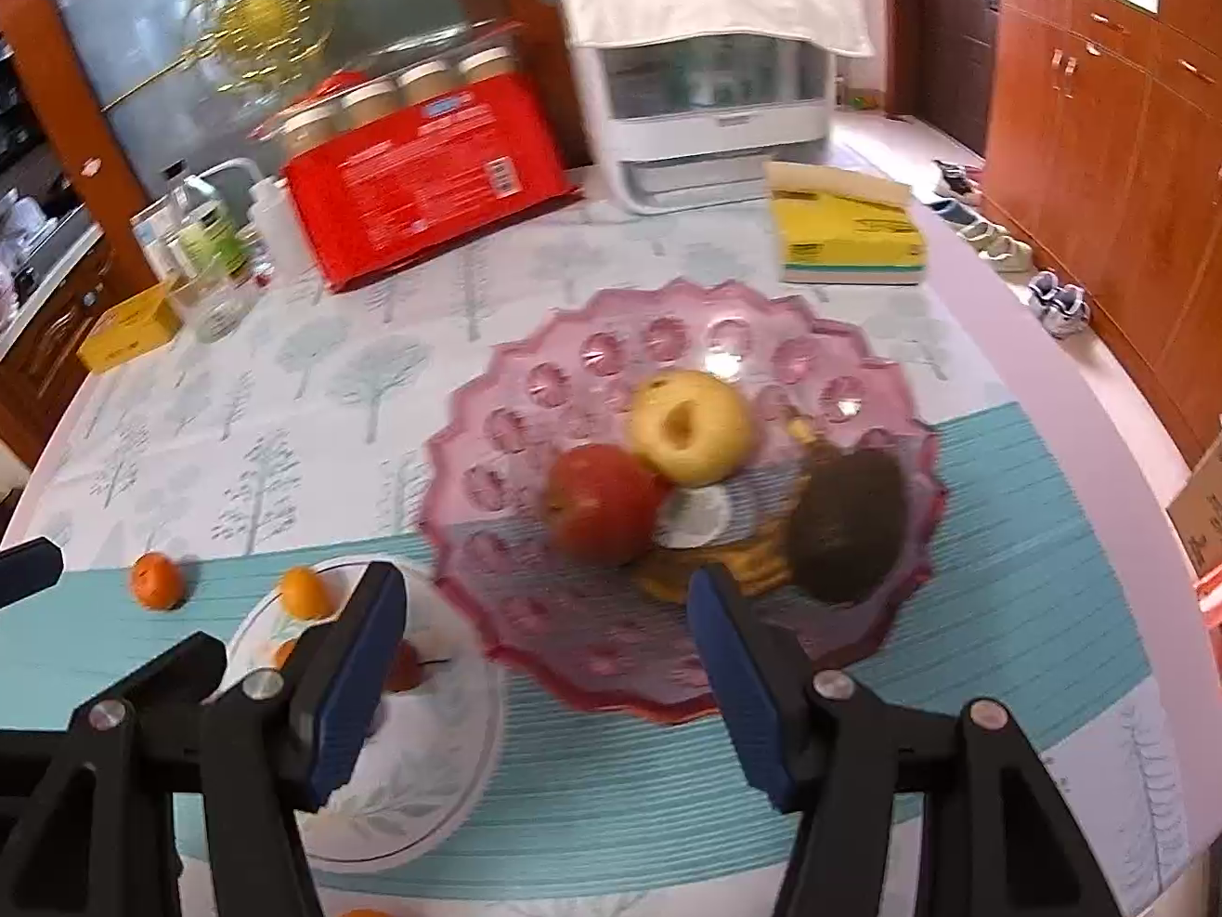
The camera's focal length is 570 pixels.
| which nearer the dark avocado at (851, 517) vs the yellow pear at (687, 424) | dark avocado |
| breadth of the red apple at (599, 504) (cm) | 6.0 |
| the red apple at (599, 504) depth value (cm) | 27.4 |
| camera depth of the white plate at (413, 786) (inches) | 9.9 |
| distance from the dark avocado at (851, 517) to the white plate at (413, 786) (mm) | 252 |
